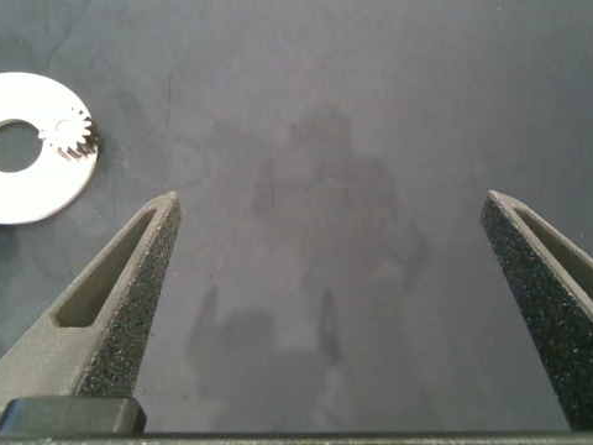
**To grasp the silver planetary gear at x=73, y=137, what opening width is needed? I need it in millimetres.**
38 millimetres

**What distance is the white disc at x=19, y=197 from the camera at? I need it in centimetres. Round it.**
34 centimetres

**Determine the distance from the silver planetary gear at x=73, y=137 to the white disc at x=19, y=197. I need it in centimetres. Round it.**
7 centimetres

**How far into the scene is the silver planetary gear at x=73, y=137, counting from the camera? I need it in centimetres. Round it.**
33 centimetres

